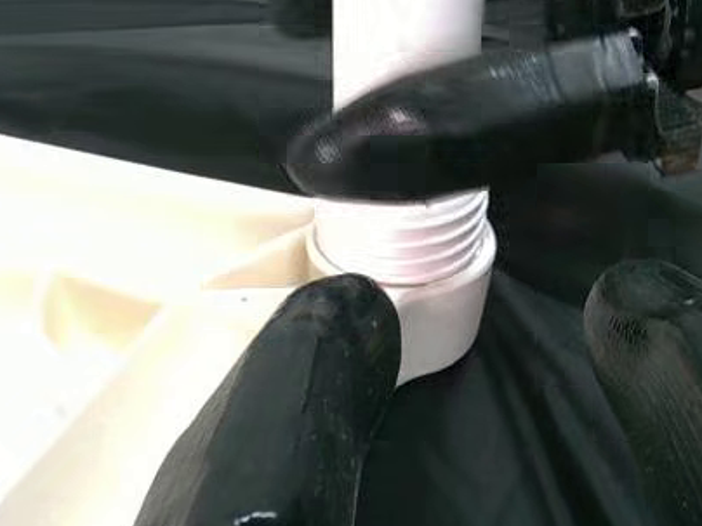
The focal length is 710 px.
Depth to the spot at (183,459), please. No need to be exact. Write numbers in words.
Seven centimetres.
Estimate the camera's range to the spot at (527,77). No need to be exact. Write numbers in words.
Thirteen centimetres.
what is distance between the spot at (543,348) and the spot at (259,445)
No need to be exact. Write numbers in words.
Nineteen centimetres.
